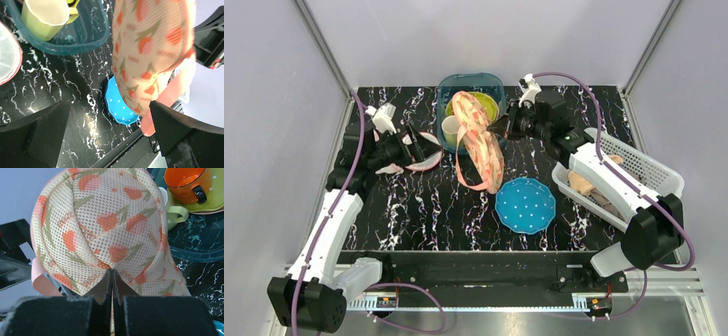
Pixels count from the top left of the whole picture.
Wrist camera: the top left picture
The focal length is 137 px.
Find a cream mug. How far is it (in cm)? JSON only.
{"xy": [45, 17], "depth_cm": 25.9}
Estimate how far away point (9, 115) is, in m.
0.288
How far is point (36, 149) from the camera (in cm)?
8.3
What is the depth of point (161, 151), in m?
0.114
